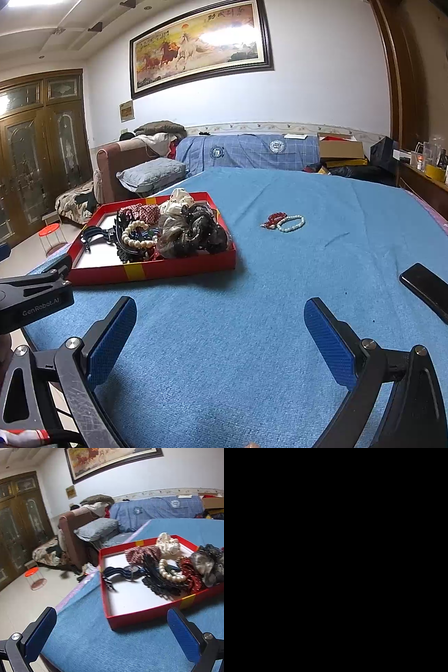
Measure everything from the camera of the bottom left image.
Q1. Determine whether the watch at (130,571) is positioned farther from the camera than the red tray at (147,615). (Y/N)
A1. Y

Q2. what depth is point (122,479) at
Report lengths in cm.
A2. The depth is 197.1 cm.

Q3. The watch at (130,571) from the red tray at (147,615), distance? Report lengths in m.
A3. Somewhere around 0.119 m.

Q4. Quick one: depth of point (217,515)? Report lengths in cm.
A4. Roughly 99.6 cm from the viewpoint.

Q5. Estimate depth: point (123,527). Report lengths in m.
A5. 1.979 m from the camera.

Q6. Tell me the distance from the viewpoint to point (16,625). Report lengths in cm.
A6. Approximately 126.4 cm.

